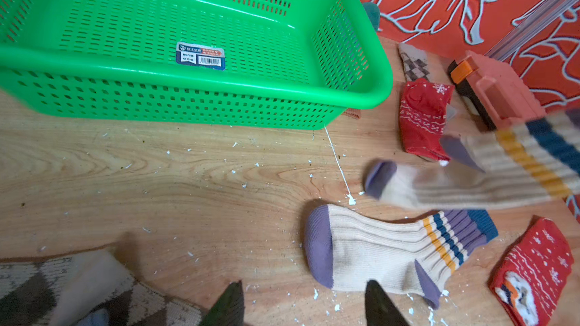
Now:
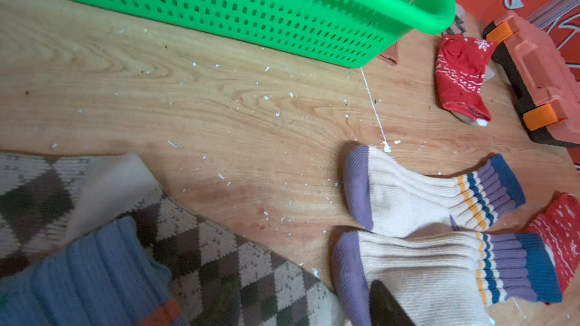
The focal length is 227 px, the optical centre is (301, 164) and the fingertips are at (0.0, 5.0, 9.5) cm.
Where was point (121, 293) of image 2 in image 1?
out of view
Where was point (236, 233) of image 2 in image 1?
[202, 308]
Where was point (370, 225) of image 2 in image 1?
[330, 284]
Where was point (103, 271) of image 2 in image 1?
out of view
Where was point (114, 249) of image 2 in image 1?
out of view
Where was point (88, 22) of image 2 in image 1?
[77, 131]
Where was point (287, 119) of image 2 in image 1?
[253, 189]
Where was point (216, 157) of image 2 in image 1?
[186, 236]
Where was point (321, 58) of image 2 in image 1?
[284, 127]
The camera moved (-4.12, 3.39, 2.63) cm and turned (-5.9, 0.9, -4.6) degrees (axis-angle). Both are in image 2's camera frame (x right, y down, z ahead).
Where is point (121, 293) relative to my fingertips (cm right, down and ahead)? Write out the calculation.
In image 1: out of view, so can't triangulate
Depth ~ 11.0 cm
Right of the camera ~ -8.7 cm
Down from the camera ~ 5.9 cm
From the fingertips = (right, down, depth) - fingertips = (-8.7, 5.9, 11.0) - (0.0, 5.0, 9.5) = (-8.7, 0.9, 1.5) cm
Between the fingers? no
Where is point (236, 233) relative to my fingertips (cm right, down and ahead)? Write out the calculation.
In image 1: (202, 308)
Lens distortion: small
With the camera's turn undone = (202, 308) rotated by (5.9, -0.9, 4.6) degrees = (194, 270)
Parallax in x = 194 - 236 = -42 px
Pixels from centre = 194 - 301 = -107 px
Depth = (focal length * move right - pixels from centre * move ahead) / parallax = (227 * (-4.12) - (-107) * 2.63) / (-42) = (-935.24 - (-281.41)) / (-42) = -653.83 / (-42) = 15.6 cm
Right of the camera ~ -4.5 cm
Down from the camera ~ 4.5 cm
From the fingertips = (right, down, depth) - fingertips = (-4.5, 4.5, 15.6) - (0.0, 5.0, 9.5) = (-4.5, -0.5, 6.1) cm
Between the fingers? no
